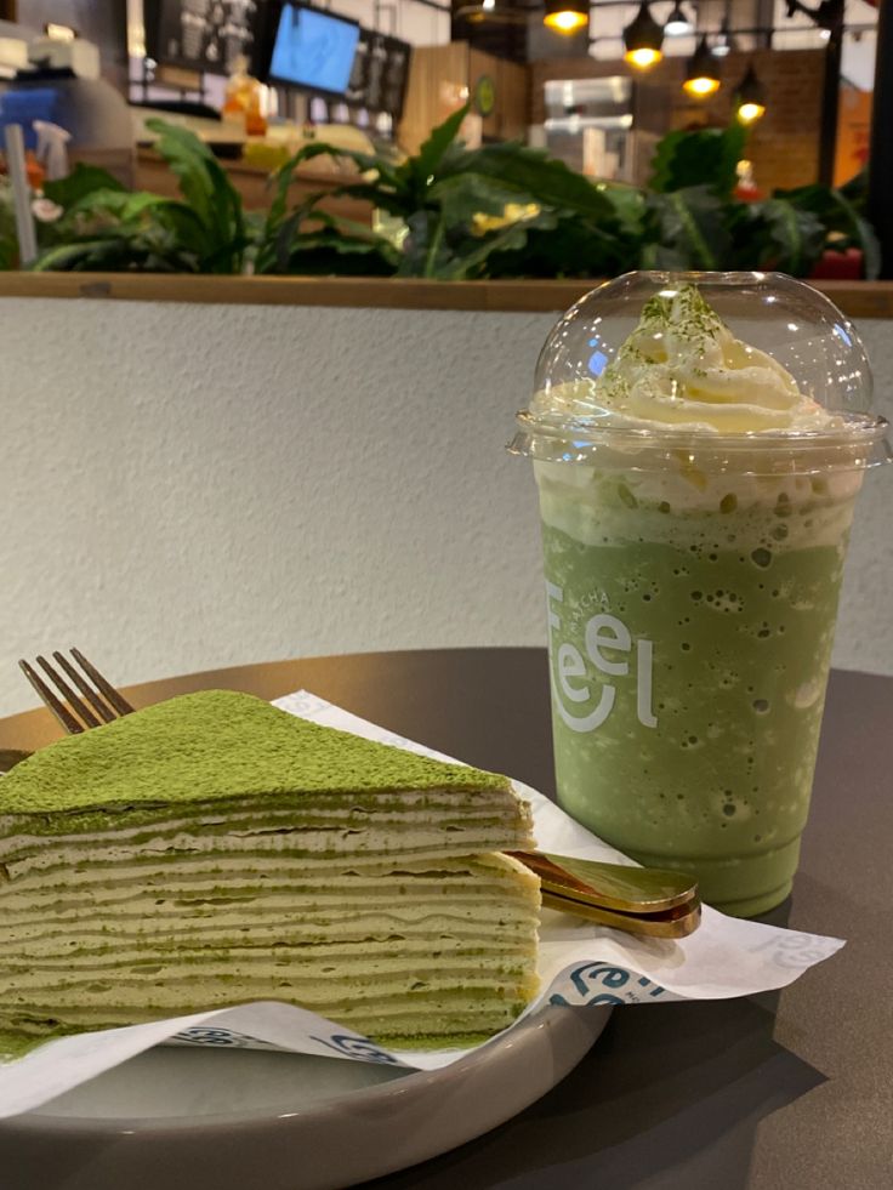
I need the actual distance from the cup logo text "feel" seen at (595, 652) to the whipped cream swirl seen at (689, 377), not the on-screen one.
2.9 inches
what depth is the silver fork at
22.8 inches
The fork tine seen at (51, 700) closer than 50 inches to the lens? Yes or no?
yes
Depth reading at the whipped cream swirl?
19.8 inches
